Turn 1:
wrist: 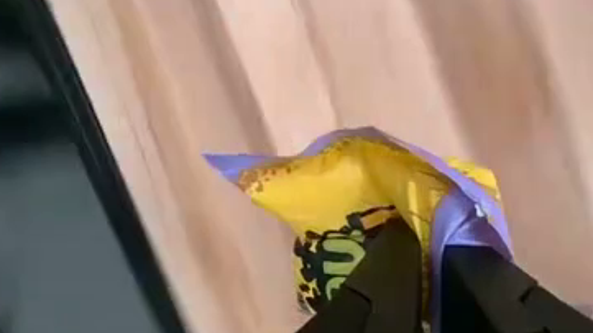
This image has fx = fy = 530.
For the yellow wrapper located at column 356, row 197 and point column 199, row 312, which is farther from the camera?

point column 199, row 312

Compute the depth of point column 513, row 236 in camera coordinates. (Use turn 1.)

22.6 cm

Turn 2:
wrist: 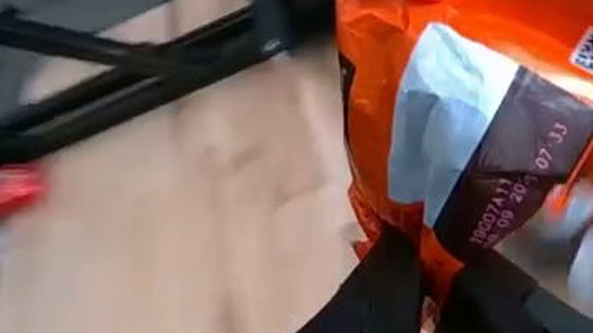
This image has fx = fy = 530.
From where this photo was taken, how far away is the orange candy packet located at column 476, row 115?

8.0 cm

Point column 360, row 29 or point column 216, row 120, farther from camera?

point column 216, row 120

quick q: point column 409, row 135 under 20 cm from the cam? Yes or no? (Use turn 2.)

yes

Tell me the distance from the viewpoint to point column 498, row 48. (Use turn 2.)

8.1 cm

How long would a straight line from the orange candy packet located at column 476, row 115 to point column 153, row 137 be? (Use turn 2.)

49.2 cm

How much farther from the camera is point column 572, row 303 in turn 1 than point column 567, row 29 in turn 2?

14.1 cm

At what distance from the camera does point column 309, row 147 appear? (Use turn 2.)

45.7 cm

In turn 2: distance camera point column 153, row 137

54.3 cm

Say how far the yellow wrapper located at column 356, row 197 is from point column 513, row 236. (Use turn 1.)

14.5 cm

